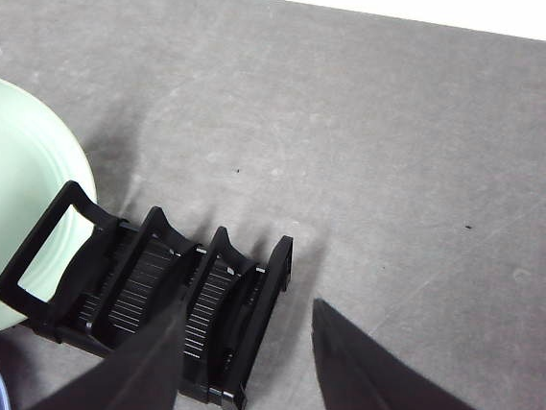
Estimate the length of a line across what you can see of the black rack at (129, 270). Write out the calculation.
Physical span ≈ 18.9 cm
Edges: (24, 241), (266, 327)
Span in the image = √((266 − 24)² + (327 − 241)²) = 257 px
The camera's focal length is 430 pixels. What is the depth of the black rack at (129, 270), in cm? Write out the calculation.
Depth = focal length × physical span ÷ span in the image = 430 × 18.9 ÷ 257 = 31.6 cm
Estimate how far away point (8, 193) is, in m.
0.36
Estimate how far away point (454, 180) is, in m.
0.42
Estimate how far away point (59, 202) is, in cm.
34.0
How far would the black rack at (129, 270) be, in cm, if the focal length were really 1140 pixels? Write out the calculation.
Depth = focal length × physical span ÷ span in the image = 1140 × 18.9 ÷ 257 = 83.8 cm
